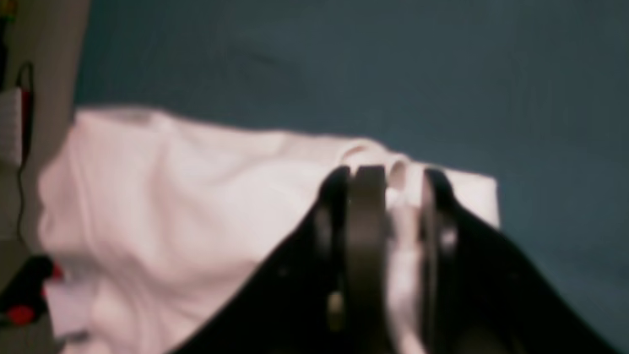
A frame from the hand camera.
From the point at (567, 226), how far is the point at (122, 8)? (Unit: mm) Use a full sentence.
The segment joining the point at (567, 226) and the point at (122, 8) has a length of 407 mm.
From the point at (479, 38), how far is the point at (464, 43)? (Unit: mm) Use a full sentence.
The segment joining the point at (479, 38) and the point at (464, 43) has a length of 5 mm.
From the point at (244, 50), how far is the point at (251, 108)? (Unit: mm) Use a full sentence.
The segment joining the point at (244, 50) and the point at (251, 108) has a length of 36 mm.
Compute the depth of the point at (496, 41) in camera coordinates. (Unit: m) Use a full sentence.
In camera coordinates, the point at (496, 41) has a depth of 0.144 m.
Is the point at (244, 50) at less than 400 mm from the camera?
yep
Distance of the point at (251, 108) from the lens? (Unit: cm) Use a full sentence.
The depth of the point at (251, 108) is 25.2 cm.
